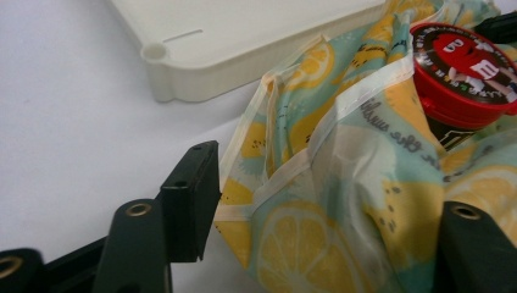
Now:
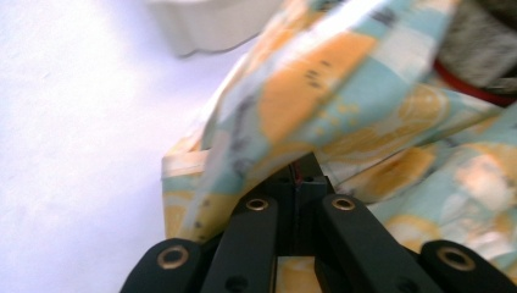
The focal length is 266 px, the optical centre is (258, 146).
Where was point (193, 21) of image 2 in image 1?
[179, 80]
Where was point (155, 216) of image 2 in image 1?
hidden
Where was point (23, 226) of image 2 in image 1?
out of view
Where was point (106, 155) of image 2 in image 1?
[84, 181]
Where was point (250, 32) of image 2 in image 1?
[220, 92]
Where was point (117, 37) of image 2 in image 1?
[101, 76]
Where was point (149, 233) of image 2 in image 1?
hidden
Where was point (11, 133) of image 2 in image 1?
out of view
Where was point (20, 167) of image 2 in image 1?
out of view
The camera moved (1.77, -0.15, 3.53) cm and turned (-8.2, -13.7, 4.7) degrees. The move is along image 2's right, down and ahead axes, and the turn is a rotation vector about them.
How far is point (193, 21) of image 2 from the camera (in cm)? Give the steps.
In image 1: (179, 80)
Lens distortion: small
With the camera's turn undone = (179, 80) rotated by (8.2, 13.7, -4.7) degrees = (236, 46)
Disparity in x = 236 - 193 = 43 px
Pixels from centre = 236 - 258 = -22 px
Depth = (focal length · move right - pixels from centre · move ahead) / disparity = (266 · 1.77 - (-22) · 3.53) / 43 = (470.82 - (-77.66)) / 43 = 548.48 / 43 = 12.8 cm
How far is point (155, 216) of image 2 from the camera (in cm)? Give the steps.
In image 1: hidden, so can't triangulate
Depth ≈ 11.7 cm
